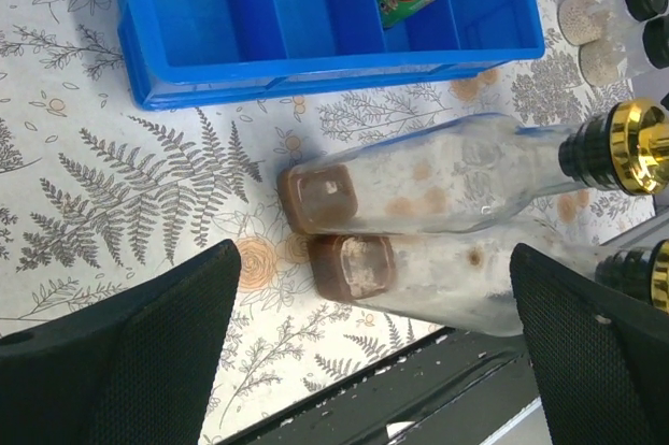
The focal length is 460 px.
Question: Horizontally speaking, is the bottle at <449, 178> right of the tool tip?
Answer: Yep

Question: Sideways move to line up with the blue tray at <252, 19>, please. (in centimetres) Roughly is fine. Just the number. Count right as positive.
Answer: -9

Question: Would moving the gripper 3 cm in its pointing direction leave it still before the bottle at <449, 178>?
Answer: Yep

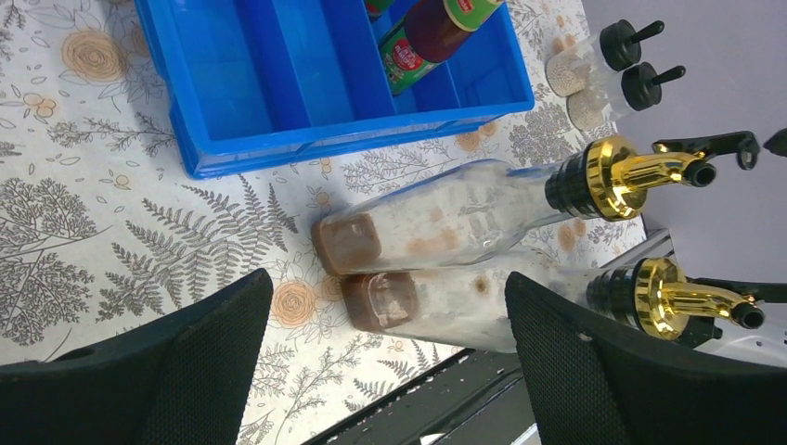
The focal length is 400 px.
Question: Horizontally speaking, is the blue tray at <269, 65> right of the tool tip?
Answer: Nope

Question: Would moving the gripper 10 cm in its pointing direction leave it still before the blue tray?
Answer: Yep

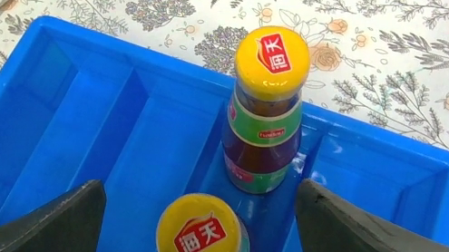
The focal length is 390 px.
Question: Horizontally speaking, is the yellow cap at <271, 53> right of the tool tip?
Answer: Yep

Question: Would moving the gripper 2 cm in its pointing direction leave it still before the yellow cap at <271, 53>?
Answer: Yep

